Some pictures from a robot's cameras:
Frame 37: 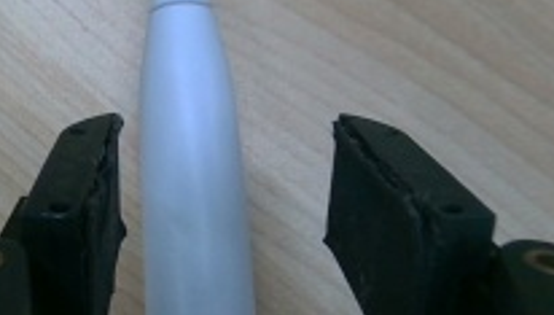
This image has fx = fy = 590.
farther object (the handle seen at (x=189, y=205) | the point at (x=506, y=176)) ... The point at (x=506, y=176).
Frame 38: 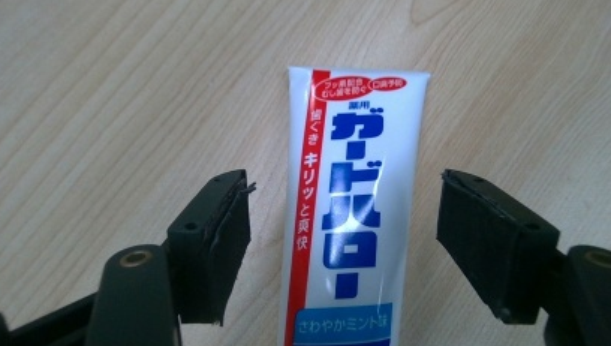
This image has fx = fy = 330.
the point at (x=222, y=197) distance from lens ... 3 inches.
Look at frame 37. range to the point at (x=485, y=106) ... 6 inches.
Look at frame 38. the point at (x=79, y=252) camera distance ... 6 inches.
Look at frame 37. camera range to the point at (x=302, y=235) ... 6 inches.
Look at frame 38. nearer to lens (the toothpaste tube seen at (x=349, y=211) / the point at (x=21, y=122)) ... The toothpaste tube seen at (x=349, y=211).
